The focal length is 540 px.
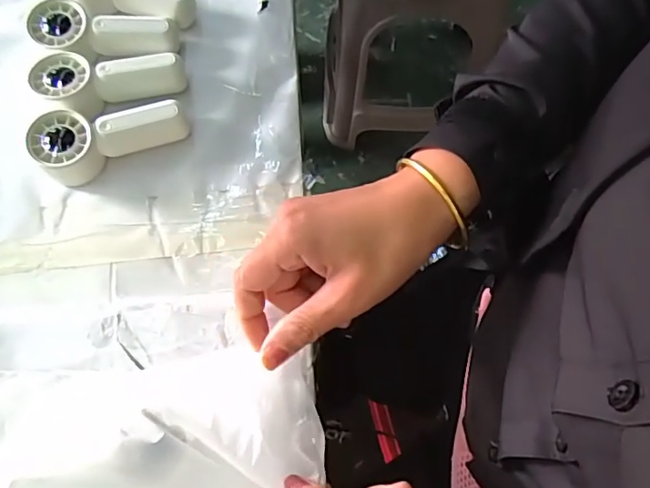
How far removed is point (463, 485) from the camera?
37.7cm

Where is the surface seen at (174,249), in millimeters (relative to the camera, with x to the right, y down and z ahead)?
(-108, 4, 385)

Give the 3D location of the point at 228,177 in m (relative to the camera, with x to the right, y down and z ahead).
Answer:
(-0.073, -0.050, 0.403)

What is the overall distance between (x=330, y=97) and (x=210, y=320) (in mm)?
919

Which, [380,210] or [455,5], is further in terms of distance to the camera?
[455,5]

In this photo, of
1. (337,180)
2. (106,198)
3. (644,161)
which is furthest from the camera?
(337,180)

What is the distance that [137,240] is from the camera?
385 mm

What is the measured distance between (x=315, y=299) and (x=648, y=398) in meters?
0.172

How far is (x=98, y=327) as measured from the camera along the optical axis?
36.2 centimetres

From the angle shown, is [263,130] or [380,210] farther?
[263,130]

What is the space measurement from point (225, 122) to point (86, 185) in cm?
11.4

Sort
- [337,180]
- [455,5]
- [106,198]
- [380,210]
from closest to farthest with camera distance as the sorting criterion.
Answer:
1. [380,210]
2. [106,198]
3. [455,5]
4. [337,180]

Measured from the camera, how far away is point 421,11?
895mm

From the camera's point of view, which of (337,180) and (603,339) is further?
(337,180)

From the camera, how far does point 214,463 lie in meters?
0.300

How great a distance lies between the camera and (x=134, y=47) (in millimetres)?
426

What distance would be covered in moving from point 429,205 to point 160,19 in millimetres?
278

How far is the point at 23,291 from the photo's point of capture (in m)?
0.371

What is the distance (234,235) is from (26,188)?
0.160m

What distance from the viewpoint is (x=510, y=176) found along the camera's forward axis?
30.6cm

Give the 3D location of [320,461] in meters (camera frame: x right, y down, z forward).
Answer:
(-0.002, 0.126, 0.313)

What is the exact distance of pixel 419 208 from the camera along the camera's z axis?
29.4 centimetres

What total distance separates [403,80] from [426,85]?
0.185ft
